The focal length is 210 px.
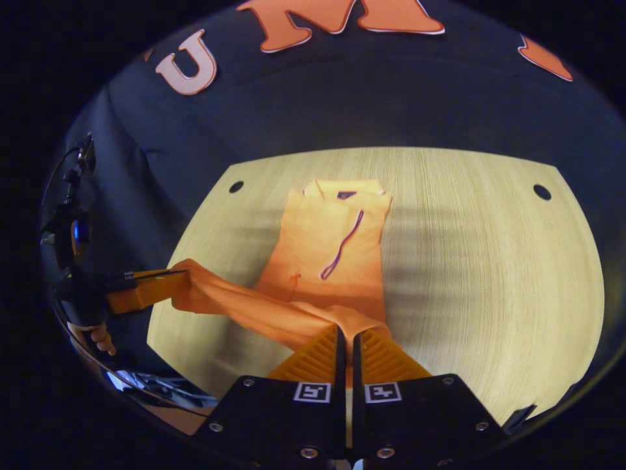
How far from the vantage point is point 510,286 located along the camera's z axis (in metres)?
0.213

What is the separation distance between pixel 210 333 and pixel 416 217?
515 millimetres

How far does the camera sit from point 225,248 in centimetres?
50.1

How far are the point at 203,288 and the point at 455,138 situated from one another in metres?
0.589

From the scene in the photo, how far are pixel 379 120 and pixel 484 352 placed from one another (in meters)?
0.566

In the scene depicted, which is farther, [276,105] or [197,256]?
[197,256]

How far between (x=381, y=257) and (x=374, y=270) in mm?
30

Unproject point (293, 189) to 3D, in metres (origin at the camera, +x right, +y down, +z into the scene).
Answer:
(-0.054, -0.133, 0.528)

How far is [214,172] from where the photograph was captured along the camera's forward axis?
727 mm

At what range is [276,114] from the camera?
46.4 cm

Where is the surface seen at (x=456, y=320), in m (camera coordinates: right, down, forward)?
(0.205, 0.143, 0.227)

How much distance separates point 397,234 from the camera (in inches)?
13.84

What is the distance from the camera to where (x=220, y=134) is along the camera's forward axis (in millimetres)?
561

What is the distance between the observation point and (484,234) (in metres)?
0.284

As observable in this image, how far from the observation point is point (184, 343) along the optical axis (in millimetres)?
379

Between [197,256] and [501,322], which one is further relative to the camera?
[197,256]

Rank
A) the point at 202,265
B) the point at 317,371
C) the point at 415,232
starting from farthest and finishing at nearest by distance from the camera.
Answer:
the point at 202,265 > the point at 415,232 > the point at 317,371

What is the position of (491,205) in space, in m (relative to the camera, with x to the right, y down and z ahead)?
(0.365, -0.073, 0.309)

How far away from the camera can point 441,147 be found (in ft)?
1.397

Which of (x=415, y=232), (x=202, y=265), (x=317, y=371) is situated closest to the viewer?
(x=317, y=371)

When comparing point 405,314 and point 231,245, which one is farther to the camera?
point 231,245

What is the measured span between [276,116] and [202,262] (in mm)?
481

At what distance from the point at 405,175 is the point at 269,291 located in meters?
0.412
